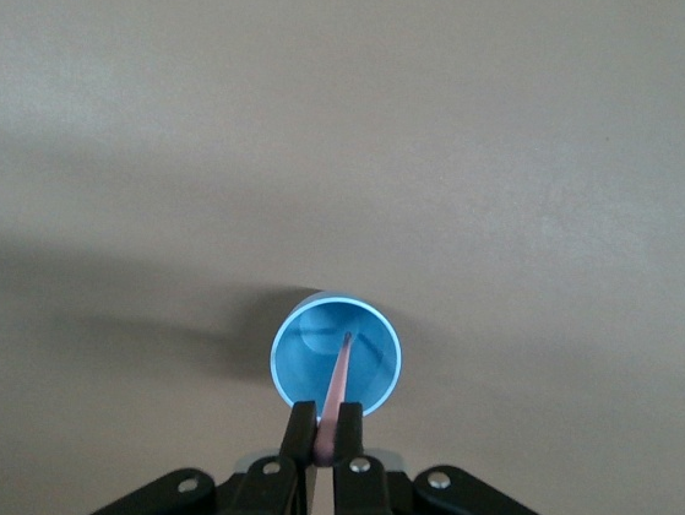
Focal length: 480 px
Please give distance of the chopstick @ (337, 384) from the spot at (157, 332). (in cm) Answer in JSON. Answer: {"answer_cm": 22.8}
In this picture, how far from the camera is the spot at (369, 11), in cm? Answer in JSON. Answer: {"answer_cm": 37.2}
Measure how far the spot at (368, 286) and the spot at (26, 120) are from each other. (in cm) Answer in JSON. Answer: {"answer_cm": 28.8}
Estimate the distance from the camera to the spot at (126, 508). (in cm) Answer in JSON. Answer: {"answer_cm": 10.3}
